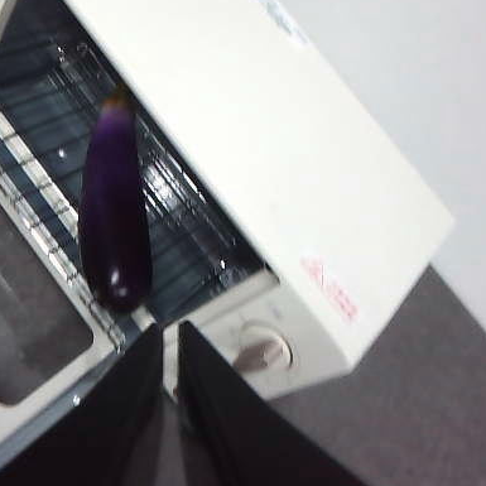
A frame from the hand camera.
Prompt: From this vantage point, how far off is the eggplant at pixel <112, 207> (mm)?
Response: ~402 millimeters

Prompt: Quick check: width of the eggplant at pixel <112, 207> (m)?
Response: ~0.05 meters

